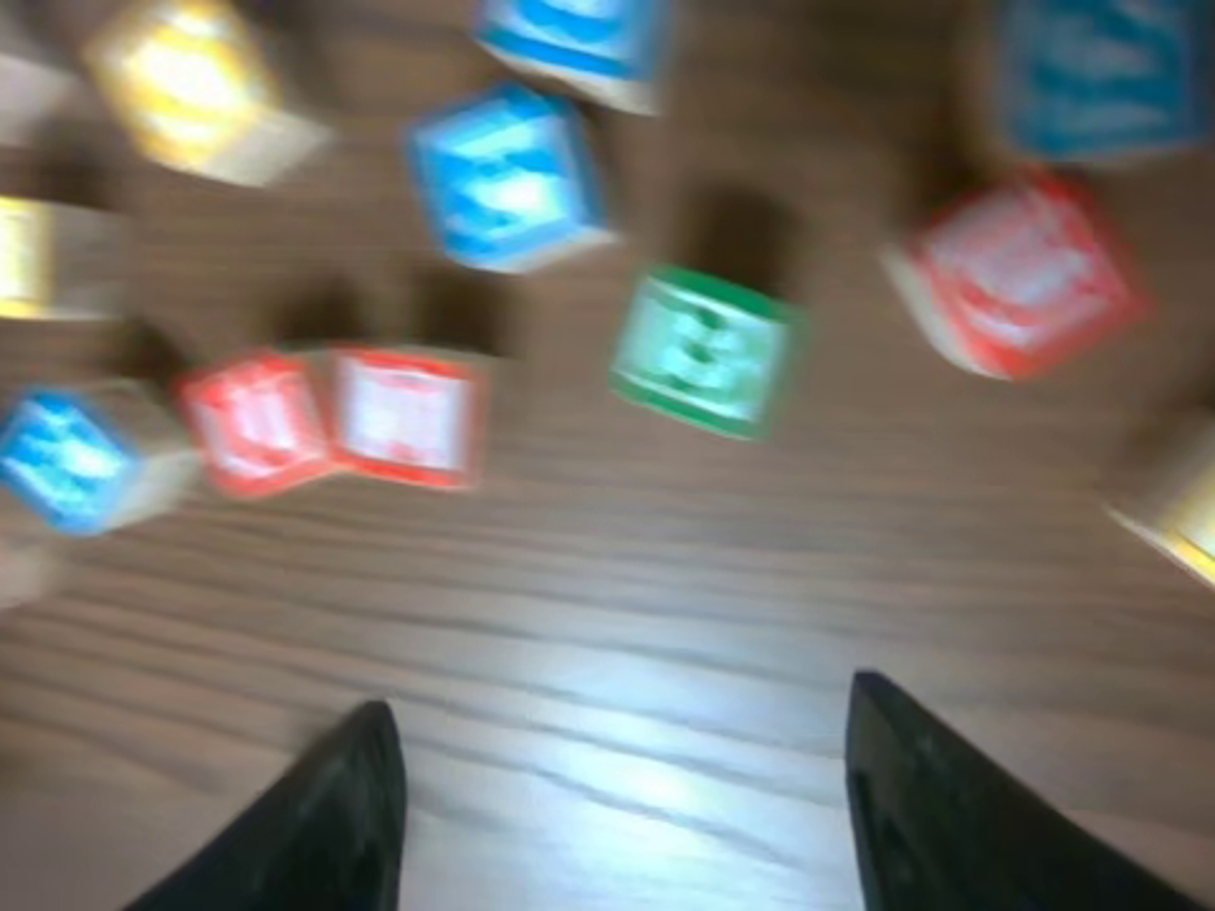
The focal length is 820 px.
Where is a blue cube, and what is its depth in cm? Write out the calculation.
Pixel: (593, 41)
Opposite edges: (499, 55), (661, 55)
Span in pixels = 661 − 499 = 162 px
Actual span ≈ 3.4 cm
Depth = focal length × actual span / span in pixels = 820 × 3.4 / 162 = 17.2 cm
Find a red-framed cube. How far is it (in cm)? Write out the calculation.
Pixel: (408, 390)
Opposite edges: (402, 481), (414, 350)
Span in pixels = √((414 − 402)² + (481 − 350)²) = 132 px
Actual span ≈ 3.1 cm
Depth = focal length × actual span / span in pixels = 820 × 3.1 / 132 = 19.3 cm
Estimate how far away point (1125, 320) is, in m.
0.184
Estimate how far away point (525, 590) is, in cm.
22.5
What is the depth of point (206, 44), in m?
0.186
